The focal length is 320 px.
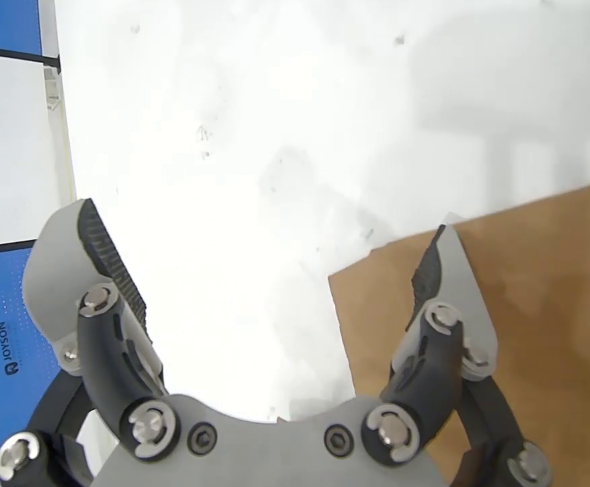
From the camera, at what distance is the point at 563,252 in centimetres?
10.8

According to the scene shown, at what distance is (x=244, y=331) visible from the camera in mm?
224

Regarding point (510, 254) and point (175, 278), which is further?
point (175, 278)

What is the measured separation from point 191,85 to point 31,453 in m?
0.219

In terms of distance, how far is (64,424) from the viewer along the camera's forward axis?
0.076 m

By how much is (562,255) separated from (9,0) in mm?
3249

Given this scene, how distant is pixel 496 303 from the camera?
0.408 ft

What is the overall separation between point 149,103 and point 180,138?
0.190 ft

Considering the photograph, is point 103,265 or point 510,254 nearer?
point 103,265

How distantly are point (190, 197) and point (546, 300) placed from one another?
213mm

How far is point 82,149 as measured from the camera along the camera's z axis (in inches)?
14.63

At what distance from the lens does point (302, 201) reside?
0.172 meters

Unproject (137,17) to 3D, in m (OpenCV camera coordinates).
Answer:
(-0.134, -0.193, 0.244)

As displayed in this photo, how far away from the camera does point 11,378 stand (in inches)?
80.20

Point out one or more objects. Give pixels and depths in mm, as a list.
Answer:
- carton (575, 310): 109 mm

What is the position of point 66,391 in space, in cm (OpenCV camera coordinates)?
(-5.9, 3.9, 8.0)

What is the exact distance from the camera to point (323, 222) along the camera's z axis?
0.167 m

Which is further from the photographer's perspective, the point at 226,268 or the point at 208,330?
the point at 208,330
